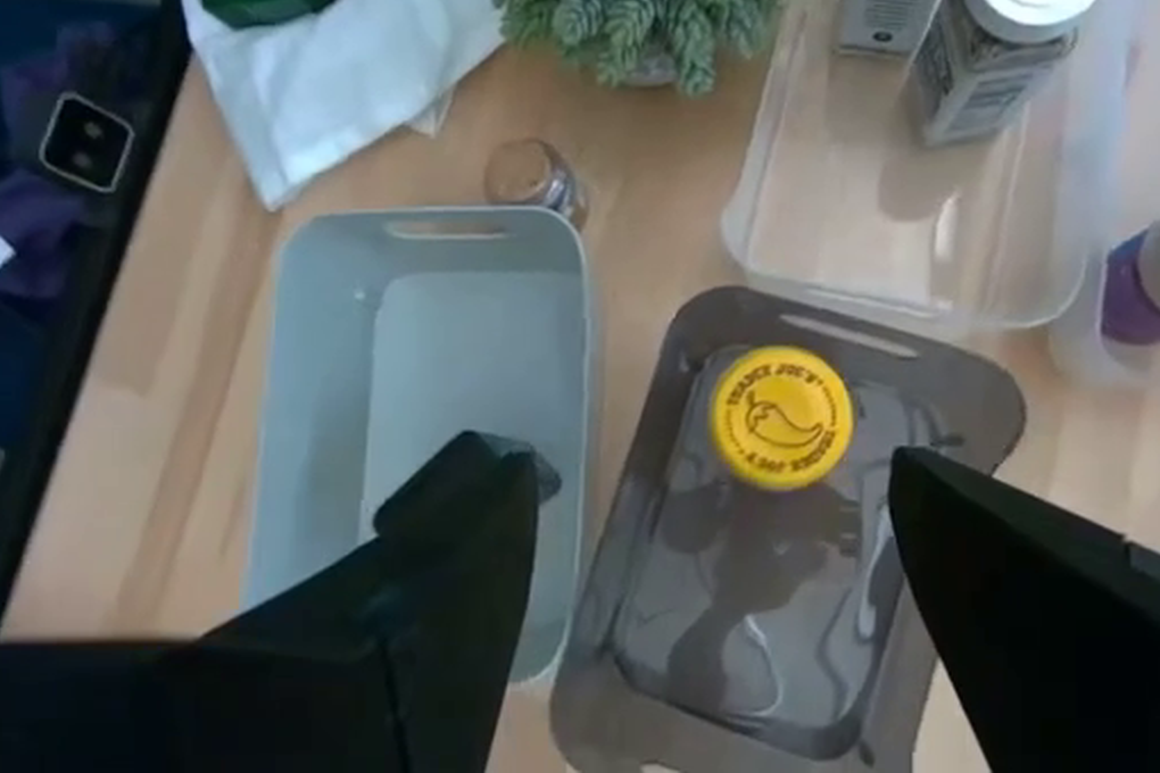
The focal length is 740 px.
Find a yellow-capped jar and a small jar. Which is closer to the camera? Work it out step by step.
Yellow-capped jar: at (783, 419), depth ≈ 25.5 cm
Small jar: at (531, 178), depth ≈ 34.1 cm
Depths: 25.5 < 34.1
Answer: yellow-capped jar
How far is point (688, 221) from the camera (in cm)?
38.8
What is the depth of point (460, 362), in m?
0.392
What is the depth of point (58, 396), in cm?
42.2
